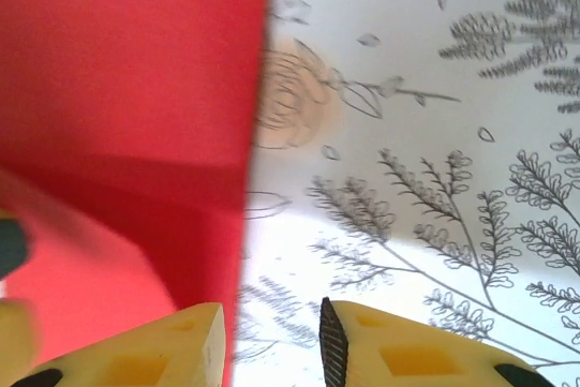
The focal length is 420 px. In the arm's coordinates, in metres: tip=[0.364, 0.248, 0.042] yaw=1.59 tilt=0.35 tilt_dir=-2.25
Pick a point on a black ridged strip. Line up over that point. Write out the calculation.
Black ridged strip: pixel (332, 332)
Going straight down, the gripper lands at: (301, 262)
Gap right in the picture ≈ 0.014 m
Gap up in the picture ≈ 0.006 m (measured in the arm's xy plane; from this camera angle, the point appears below the landing spot)
Picture right, in the arm's axes = (cos(yaw), sin(yaw)) = (cos(1.59), sin(1.59)) = (-0.019, 1.000)
Picture up, in the arm's axes = (-sin(yaw), cos(yaw)) = (-1.000, -0.019)
Move = gap right × picture right + gap up × picture up = 0.014 × (-0.019, 1.000) + 0.006 × (-1.000, -0.019) = (-0.006, 0.014) m
Goal = tip + move = (0.364, 0.248) + (-0.006, 0.014) = (0.358, 0.262) m
Length of the move = √((-0.006)² + 0.014²) = 0.015 m
Lined up already (within 0.02 m)? 0.015 < 0.02, so yes
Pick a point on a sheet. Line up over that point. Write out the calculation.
Sheet: pixel (430, 184)
Going straight down, the gripper lands at: (301, 262)
Gap right in the picture ≈ 0.033 m
Gap up in the picture ≈ 0.025 m
Picture right, in the arm's axes = (cos(yaw), sin(yaw)) = (cos(1.59), sin(1.59)) = (-0.019, 1.000)
Picture up, in the arm's axes = (-sin(yaw), cos(yaw)) = (-1.000, -0.019)
Move = gap right × picture right + gap up × picture up = 0.033 × (-0.019, 1.000) + 0.025 × (-1.000, -0.019) = (-0.026, 0.033) m
Goal = tip + move = (0.364, 0.248) + (-0.026, 0.033) = (0.338, 0.281) m
Length of the move = √((-0.026)² + 0.033²) = 0.042 m
Lined up already (within 0.02 m)? 0.042 ≥ 0.02, so no
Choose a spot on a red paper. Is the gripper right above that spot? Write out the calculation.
Red paper: pixel (106, 21)
Going straight down, the gripper lands at: (301, 262)
Gap right in the picture ≈ -0.055 m
Gap up in the picture ≈ 0.069 m
Picture right, in the arm's axes = (cos(yaw), sin(yaw)) = (cos(1.59), sin(1.59)) = (-0.019, 1.000)
Picture up, in the arm's axes = (-sin(yaw), cos(yaw)) = (-1.000, -0.019)
Move = gap right × picture right + gap up × picture up = -0.055 × (-0.019, 1.000) + 0.069 × (-1.000, -0.019) = (-0.068, -0.056) m
Goal = tip + move = (0.364, 0.248) + (-0.068, -0.056) = (0.296, 0.192) m
Length of the move = √((-0.068)² + (-0.056)²) = 0.088 m
Lined up (within 0.02 m)? 0.088 ≥ 0.02, so no
